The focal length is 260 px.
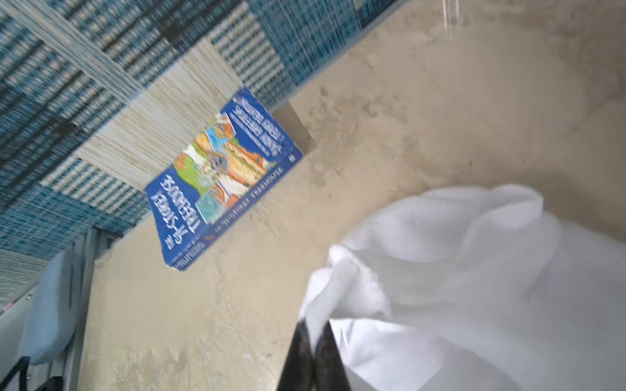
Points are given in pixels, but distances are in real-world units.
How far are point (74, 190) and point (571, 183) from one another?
605mm

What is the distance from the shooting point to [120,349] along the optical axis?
314 mm

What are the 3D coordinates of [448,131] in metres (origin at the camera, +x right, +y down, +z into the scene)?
(0.125, -0.056, 0.244)

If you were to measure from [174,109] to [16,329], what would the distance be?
0.420 metres

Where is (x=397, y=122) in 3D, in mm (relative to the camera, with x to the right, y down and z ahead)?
(87, -72, 274)

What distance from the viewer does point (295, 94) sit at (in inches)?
14.70

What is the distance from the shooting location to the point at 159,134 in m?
0.415

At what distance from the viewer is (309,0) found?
1.248 feet

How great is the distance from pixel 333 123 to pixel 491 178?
17.1 cm

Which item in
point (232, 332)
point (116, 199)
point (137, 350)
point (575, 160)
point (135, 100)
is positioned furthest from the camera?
point (116, 199)

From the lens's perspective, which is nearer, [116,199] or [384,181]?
[384,181]

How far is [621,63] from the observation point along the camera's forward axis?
0.664 feet

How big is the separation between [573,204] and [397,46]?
238 mm

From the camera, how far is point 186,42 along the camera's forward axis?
0.350 metres

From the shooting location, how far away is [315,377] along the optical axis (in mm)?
71

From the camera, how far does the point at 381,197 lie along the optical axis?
24.6cm

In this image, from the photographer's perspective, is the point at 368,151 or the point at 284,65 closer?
the point at 368,151

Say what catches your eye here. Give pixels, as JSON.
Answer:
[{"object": "cloth", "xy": [490, 281]}]
